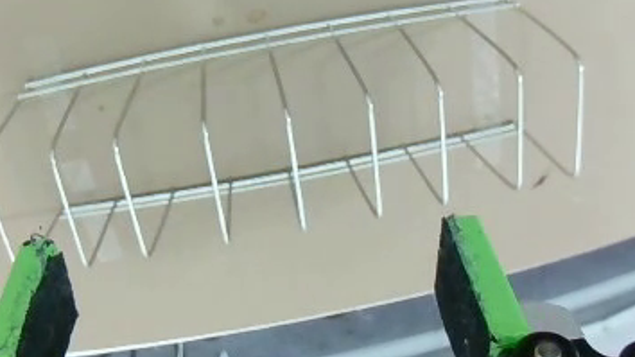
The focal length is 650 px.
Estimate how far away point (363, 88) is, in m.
0.388
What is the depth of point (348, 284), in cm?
44.2
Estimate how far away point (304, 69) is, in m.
0.385
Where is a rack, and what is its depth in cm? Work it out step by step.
Location: (402, 27)
Endpoints: (265, 30), (301, 228)
Span in the image = √((301 - 265)² + (228 - 30)²) = 201 px
True span ≈ 12.7 cm
Distance = focal length × true span / span in the image = 650 × 12.7 / 201 = 41.1 cm
